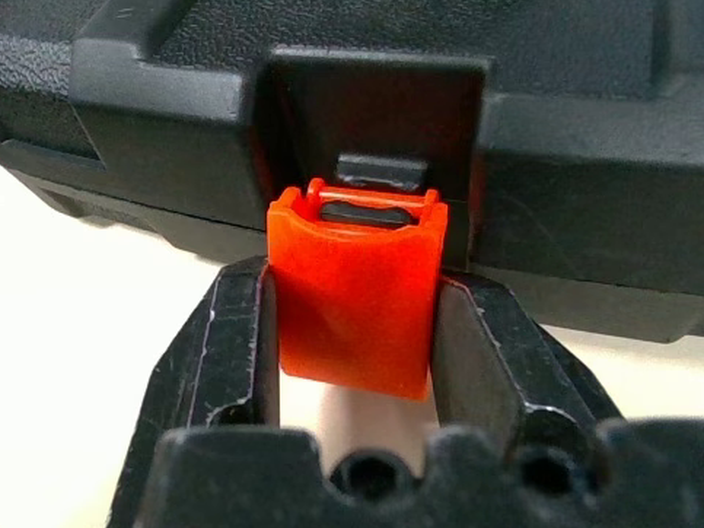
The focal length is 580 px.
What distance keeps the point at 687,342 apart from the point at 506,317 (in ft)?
0.184

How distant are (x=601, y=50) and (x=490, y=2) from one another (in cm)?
1.9

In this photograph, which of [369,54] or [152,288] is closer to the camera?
[369,54]

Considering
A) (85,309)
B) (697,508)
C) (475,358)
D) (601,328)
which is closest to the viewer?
(697,508)

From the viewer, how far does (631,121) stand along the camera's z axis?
0.079 m

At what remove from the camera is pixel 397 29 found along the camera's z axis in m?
0.092

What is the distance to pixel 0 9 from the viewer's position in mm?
116

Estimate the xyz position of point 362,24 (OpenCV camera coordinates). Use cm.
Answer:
(0.2, -3.9, 9.3)

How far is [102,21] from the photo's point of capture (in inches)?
4.07

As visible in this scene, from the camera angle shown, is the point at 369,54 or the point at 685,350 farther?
the point at 685,350

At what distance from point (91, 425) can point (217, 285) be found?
2.56 inches

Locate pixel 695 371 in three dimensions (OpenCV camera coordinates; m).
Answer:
(0.066, 0.021, 0.116)

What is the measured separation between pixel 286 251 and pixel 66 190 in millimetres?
70

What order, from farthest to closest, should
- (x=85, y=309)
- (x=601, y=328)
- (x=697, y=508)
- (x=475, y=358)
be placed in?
(x=85, y=309) → (x=601, y=328) → (x=475, y=358) → (x=697, y=508)

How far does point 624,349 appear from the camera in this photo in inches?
4.73

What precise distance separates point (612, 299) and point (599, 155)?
0.032 m

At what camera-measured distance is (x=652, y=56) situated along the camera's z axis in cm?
8.2

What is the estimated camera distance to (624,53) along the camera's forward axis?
8.3 cm

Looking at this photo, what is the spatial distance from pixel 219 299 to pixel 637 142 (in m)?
0.063

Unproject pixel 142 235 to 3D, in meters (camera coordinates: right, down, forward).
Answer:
(-0.060, -0.008, 0.161)

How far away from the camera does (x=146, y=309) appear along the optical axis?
0.147m

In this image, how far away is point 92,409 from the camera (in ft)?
0.442

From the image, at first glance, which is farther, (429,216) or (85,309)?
(85,309)
